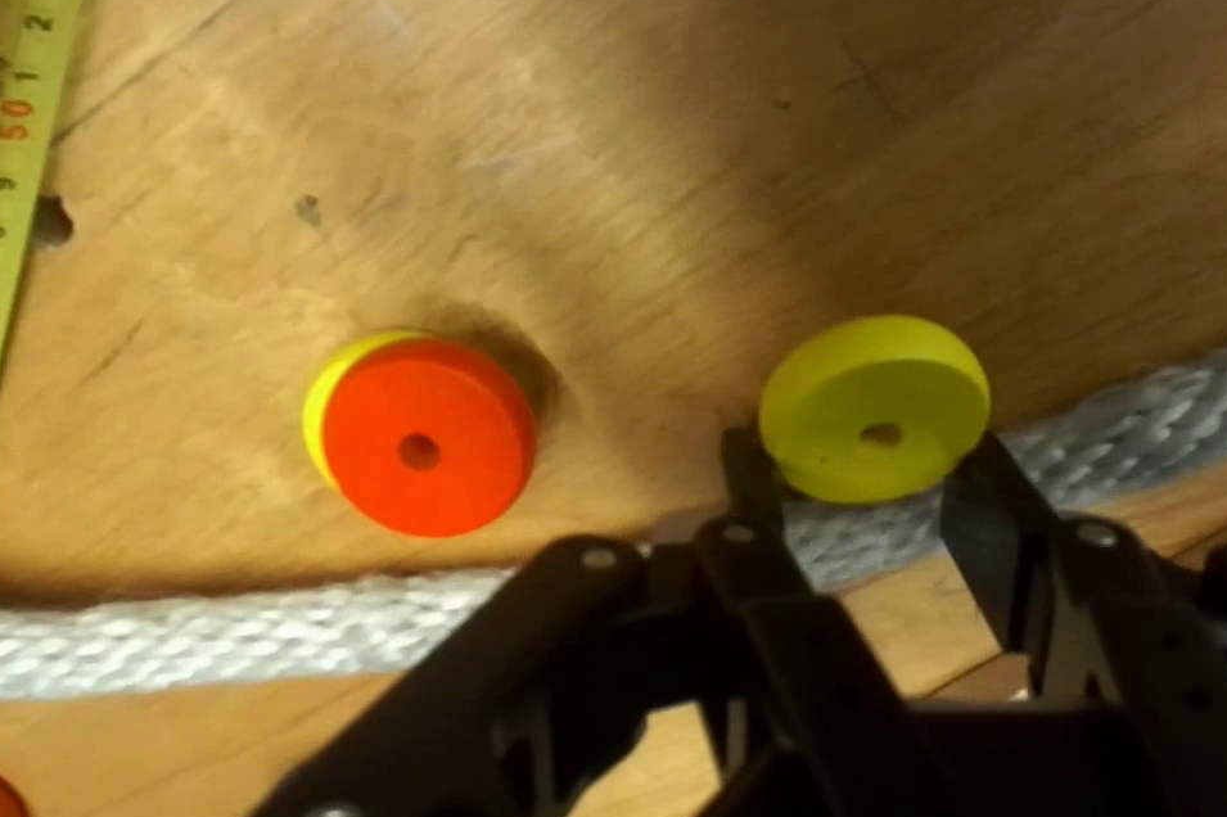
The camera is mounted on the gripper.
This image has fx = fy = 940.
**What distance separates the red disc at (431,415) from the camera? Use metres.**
The red disc at (431,415) sits about 0.159m away.

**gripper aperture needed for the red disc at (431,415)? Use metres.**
Just about 0.042m.

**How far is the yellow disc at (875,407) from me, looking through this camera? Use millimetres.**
The yellow disc at (875,407) sits about 151mm away.

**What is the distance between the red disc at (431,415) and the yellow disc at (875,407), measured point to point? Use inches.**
Close to 2.9in.

